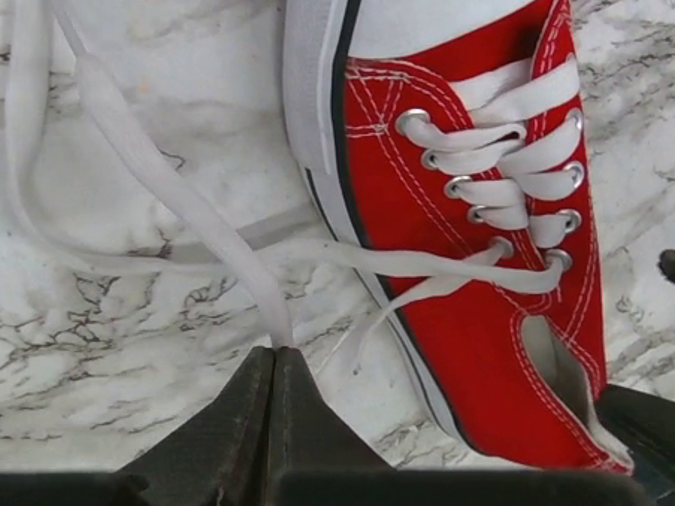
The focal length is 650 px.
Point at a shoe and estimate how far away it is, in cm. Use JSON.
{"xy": [430, 67], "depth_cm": 17.1}
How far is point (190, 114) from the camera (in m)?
0.19
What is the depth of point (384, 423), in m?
0.29
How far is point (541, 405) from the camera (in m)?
0.26
